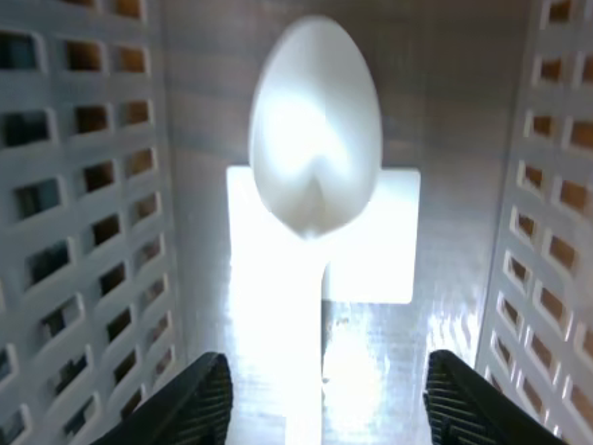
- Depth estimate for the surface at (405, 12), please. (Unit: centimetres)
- It's 11.8 centimetres away.
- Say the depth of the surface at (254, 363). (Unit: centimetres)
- Depth: 15.7 centimetres.
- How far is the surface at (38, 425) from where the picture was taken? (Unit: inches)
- The surface at (38, 425) sits about 3.6 inches away.
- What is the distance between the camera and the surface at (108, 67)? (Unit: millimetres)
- I'd say 109 millimetres.
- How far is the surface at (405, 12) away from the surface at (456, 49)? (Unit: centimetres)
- My estimate is 1.7 centimetres.
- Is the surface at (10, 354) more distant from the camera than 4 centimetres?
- yes
